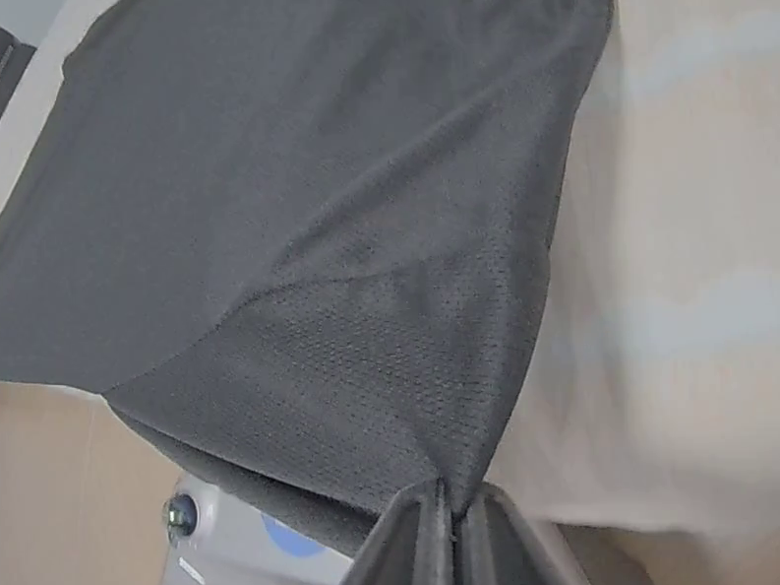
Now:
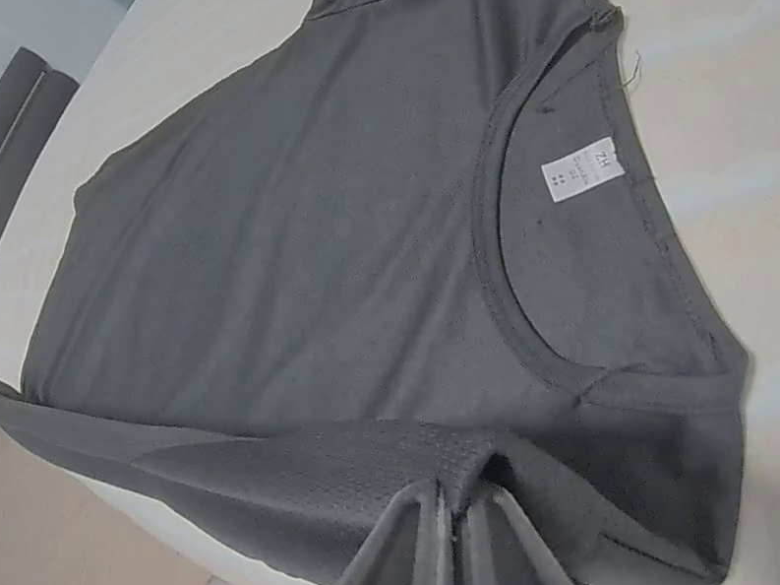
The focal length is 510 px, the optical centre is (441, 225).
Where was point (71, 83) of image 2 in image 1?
[33, 49]
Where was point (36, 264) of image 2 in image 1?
[6, 192]
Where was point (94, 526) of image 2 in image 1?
[86, 481]
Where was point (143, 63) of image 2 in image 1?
out of view
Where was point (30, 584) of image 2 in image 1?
[28, 552]
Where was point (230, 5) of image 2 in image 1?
out of view
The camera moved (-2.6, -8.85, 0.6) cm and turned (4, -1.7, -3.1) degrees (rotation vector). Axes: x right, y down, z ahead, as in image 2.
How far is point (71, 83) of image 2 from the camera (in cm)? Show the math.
Match in image 1: (33, 49)
Lens distortion: too large to triangulate
Estimated depth: about 205.7 cm
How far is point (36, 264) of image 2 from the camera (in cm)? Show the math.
Match in image 1: (6, 192)
Lens distortion: too large to triangulate
Estimated depth: about 57.5 cm
